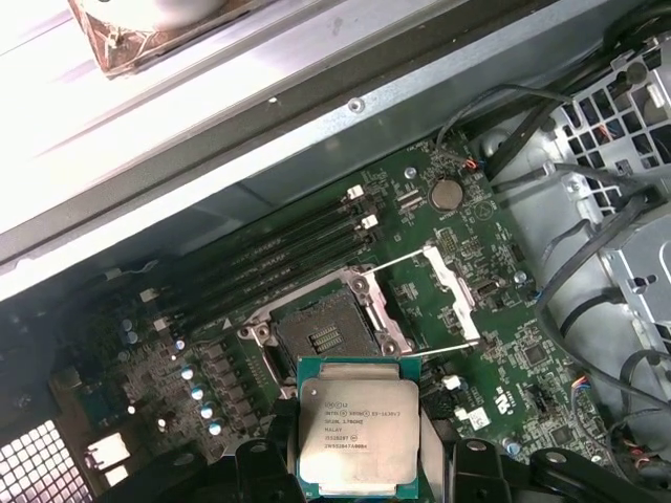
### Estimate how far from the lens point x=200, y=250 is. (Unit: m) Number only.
0.282

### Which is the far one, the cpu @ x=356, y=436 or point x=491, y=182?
point x=491, y=182

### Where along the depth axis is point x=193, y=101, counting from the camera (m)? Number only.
0.300

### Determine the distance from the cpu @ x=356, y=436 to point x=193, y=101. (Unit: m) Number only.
0.259

